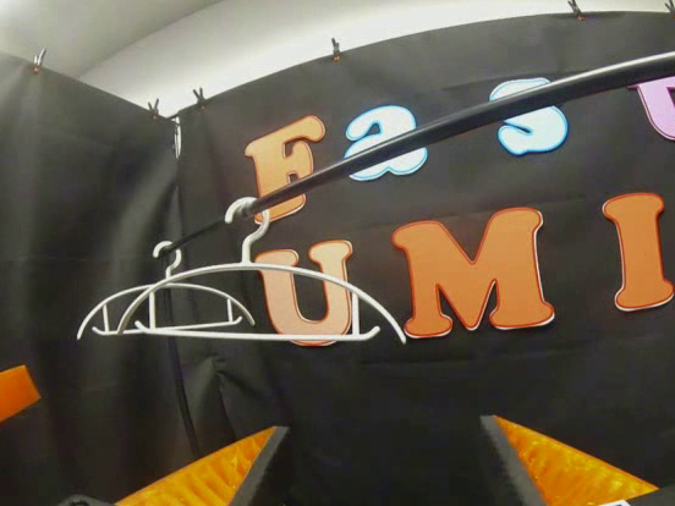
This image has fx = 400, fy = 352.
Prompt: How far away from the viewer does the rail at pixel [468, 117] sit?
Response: Approximately 27 centimetres.

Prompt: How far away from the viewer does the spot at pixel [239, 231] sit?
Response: Approximately 127 centimetres.

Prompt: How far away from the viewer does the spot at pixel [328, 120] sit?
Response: Approximately 118 centimetres.

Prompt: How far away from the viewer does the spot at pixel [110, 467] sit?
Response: Approximately 89 centimetres.

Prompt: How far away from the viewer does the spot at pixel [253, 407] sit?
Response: Approximately 118 centimetres.

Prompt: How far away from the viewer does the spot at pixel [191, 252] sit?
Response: Approximately 135 centimetres.

